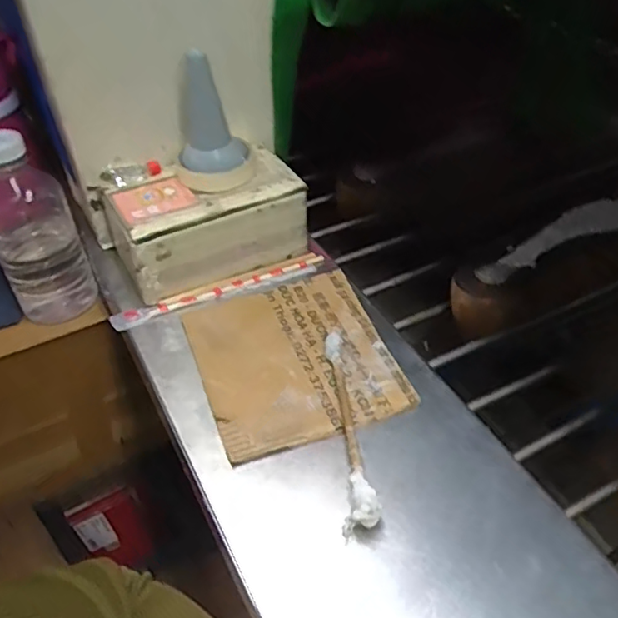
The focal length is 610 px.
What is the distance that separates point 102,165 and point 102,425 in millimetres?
383

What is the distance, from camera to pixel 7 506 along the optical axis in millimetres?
866

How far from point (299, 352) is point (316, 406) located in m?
0.066

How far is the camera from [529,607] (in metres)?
0.420

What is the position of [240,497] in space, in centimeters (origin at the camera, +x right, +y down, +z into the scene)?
(-5.5, 15.0, 48.8)

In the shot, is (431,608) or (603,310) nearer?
(431,608)

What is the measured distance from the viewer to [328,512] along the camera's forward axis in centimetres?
47.5

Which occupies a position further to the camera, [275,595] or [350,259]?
[350,259]

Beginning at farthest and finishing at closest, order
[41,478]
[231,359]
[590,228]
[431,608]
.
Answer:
[41,478], [590,228], [231,359], [431,608]

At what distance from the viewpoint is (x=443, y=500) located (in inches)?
18.92

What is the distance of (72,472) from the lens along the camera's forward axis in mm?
895

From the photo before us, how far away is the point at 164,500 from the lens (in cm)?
107.5

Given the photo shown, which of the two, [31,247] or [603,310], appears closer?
[31,247]

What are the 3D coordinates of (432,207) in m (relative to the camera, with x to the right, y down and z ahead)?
(0.164, -0.134, 0.814)

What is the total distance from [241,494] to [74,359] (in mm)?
375

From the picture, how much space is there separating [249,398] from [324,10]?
424 mm

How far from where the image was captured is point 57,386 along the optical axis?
783 millimetres

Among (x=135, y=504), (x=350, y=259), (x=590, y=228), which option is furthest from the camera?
(x=135, y=504)

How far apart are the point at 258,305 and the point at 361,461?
21.6cm

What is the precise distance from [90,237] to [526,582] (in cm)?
59.4

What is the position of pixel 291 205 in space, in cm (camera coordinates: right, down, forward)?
(-1.8, -11.1, 65.5)

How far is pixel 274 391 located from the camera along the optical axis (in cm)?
54.8

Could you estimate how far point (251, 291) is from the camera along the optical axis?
666 mm
